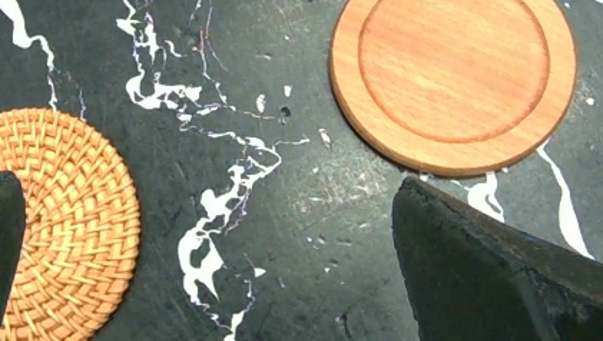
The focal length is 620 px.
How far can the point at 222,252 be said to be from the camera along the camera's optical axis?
0.766 feet

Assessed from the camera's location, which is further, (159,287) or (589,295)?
(159,287)

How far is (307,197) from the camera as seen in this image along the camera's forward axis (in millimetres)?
237

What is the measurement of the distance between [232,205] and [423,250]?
0.374 ft

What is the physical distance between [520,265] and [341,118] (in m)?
0.151

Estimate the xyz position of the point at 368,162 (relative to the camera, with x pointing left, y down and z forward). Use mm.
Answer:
(-24, -3, 239)

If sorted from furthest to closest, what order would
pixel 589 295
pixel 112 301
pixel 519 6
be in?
pixel 519 6
pixel 112 301
pixel 589 295

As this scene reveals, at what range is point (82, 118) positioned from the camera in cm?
24.4

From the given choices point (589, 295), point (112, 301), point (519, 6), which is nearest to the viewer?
point (589, 295)

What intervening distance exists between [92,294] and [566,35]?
200mm

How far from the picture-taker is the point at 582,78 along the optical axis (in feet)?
0.804

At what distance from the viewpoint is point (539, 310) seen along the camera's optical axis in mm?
90

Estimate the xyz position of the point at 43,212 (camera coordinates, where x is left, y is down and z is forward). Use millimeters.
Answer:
(100, 17, 230)

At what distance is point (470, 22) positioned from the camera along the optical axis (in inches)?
9.56

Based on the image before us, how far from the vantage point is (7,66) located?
24.9 cm

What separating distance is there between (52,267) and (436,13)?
17.5 centimetres

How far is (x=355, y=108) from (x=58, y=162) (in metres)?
0.117

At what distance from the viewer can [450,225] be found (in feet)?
0.395

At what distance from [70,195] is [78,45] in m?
0.066

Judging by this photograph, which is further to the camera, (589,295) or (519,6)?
(519,6)

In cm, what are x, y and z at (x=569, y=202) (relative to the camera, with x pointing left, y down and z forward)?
(-9.4, 1.1, 23.6)

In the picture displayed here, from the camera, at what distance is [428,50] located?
241 millimetres
